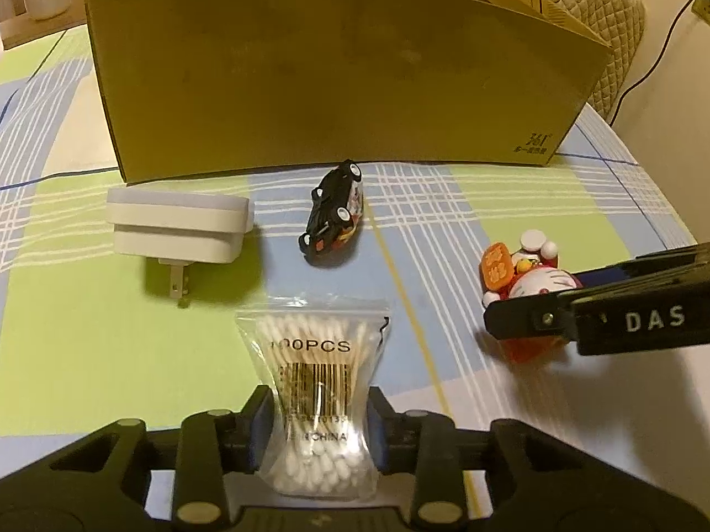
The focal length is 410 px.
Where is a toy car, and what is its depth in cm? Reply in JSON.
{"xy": [334, 212], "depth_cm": 20.9}
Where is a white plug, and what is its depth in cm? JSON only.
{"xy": [177, 228], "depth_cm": 15.8}
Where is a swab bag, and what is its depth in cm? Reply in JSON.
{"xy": [316, 388], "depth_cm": 14.8}
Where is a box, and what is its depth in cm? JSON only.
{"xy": [332, 84], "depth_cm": 20.3}
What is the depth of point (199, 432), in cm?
9.1
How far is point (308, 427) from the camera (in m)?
0.142
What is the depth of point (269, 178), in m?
0.247
